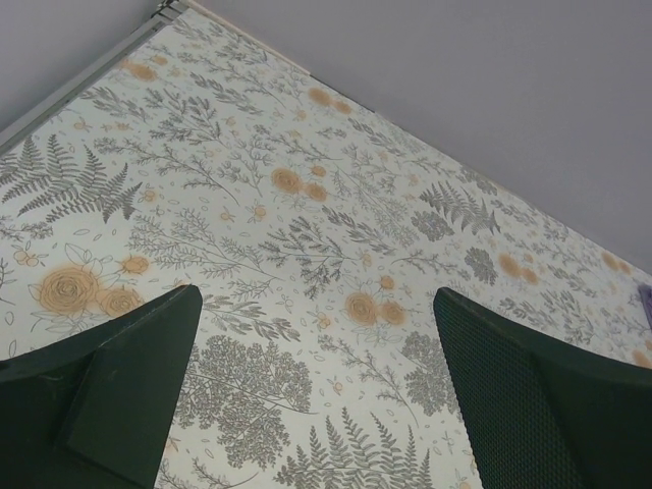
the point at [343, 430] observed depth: 36.1 cm
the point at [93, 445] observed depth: 8.1 cm
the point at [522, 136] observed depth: 66.0 cm
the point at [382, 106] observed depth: 68.5 cm
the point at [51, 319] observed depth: 31.1 cm
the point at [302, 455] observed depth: 33.4 cm
